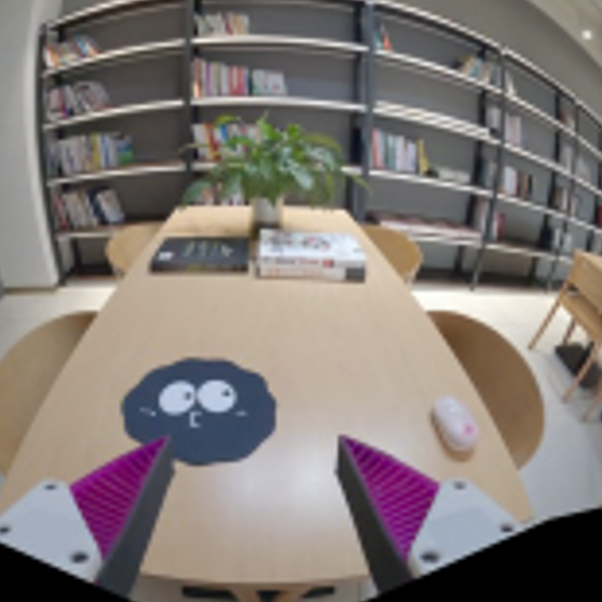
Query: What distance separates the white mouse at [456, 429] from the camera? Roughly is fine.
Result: ~0.41 metres.
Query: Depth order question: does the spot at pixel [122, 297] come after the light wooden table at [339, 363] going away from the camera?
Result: Yep.
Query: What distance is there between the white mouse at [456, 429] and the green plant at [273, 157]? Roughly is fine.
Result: ~0.79 metres.
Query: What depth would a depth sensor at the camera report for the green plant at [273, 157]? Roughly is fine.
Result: ~0.87 metres.
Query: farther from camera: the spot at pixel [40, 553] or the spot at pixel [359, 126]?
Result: The spot at pixel [359, 126].
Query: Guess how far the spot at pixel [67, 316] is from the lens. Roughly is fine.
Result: ~0.63 metres.
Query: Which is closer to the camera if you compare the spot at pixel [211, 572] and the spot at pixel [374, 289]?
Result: The spot at pixel [211, 572].
